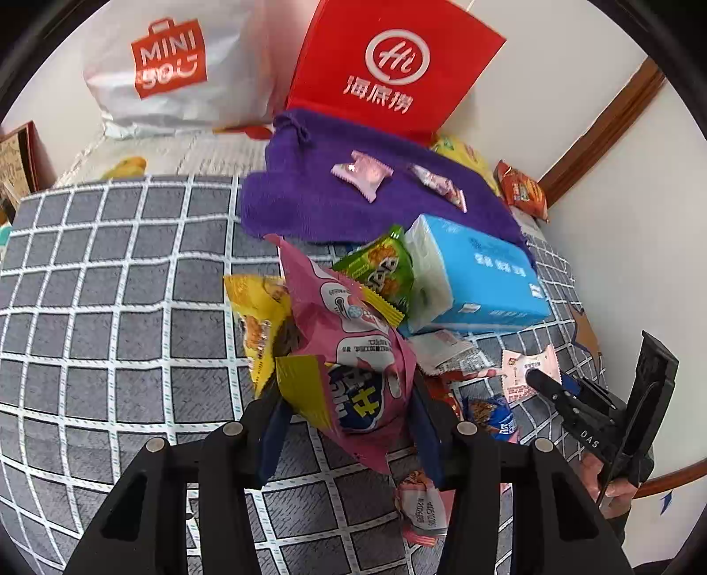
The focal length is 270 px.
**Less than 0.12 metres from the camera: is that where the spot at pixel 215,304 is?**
Nope.

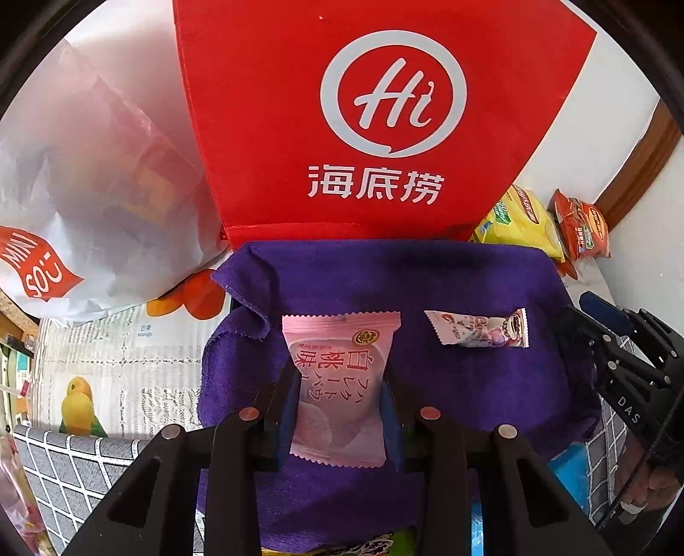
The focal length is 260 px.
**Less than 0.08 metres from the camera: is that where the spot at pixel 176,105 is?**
Nope.

